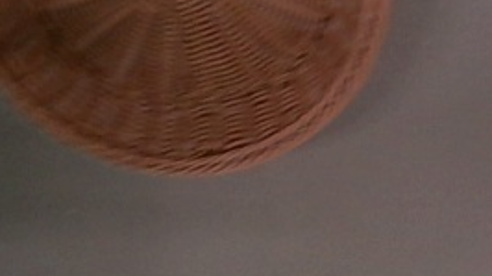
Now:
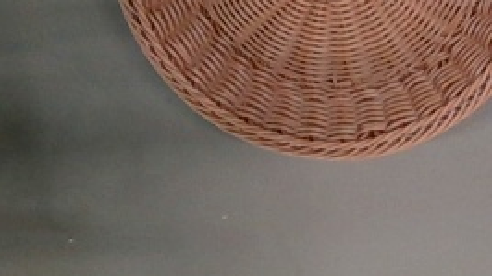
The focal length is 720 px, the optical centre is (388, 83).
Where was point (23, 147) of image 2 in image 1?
out of view
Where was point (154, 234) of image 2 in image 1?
out of view
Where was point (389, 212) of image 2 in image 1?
[235, 217]
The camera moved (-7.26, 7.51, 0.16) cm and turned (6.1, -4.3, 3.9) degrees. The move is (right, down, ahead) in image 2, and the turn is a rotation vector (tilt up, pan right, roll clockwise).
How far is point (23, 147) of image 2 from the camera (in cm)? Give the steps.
Match in image 1: out of view, so can't triangulate
Depth by eye ≈ 57.4 cm
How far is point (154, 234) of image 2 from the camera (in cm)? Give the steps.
Match in image 1: out of view, so can't triangulate
Depth by eye ≈ 59.5 cm
